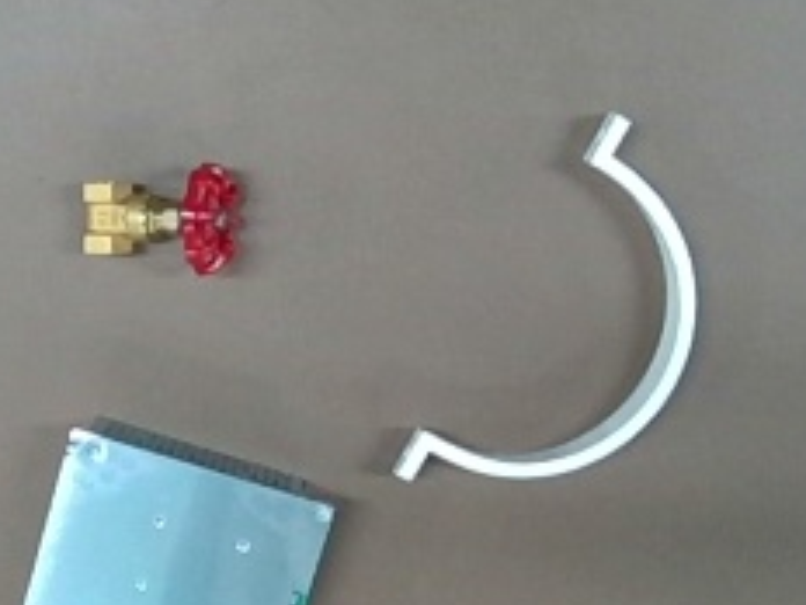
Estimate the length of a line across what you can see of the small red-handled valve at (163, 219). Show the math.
True size ≈ 7.1 cm
Endpoints: (88, 219), (237, 219)
Size in the image = 237 − 88 = 149 px
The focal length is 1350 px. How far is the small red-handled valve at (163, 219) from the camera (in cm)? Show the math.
Depth = focal length × true size / size in the image = 1350 × 7.1 / 149 = 64.3 cm
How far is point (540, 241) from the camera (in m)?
0.648
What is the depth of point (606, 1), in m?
0.630
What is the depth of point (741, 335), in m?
0.650
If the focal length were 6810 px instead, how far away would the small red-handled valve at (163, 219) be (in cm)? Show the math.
Depth = focal length × true size / size in the image = 6810 × 7.1 / 149 = 324.5 cm
